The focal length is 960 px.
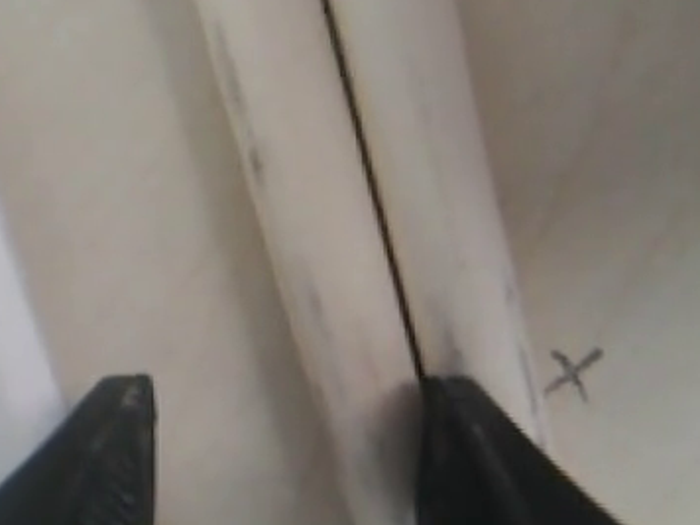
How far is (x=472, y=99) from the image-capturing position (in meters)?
0.12

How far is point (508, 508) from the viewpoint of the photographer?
89 mm

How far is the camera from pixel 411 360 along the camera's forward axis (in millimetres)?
123

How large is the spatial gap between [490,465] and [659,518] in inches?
2.38

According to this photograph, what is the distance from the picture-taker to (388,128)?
0.11 meters

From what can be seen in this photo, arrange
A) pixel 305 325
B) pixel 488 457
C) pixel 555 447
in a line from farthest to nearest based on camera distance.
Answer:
1. pixel 555 447
2. pixel 305 325
3. pixel 488 457

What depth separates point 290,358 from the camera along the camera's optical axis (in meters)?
0.13

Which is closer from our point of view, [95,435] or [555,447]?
[95,435]

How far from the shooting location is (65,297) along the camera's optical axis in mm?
129

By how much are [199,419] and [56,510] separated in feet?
0.17

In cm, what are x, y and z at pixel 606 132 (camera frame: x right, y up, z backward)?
(3.2, 1.6, -12.3)

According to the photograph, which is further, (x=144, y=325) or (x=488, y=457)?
(x=144, y=325)

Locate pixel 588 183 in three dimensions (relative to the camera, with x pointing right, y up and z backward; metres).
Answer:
(0.030, 0.010, -0.125)

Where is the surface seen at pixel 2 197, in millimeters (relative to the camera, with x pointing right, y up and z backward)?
(-45, 8, -123)

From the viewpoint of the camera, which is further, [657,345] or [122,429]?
[657,345]

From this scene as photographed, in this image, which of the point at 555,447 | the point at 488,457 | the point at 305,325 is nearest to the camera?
the point at 488,457

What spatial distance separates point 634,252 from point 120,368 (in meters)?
0.07

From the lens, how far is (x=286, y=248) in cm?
11.5

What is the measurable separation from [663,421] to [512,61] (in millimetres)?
56

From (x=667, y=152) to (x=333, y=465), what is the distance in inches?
2.43

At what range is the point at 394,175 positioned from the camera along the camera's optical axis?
0.369 feet

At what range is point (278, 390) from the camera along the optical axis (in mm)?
136

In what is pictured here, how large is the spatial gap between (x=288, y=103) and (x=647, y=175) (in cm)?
4.9
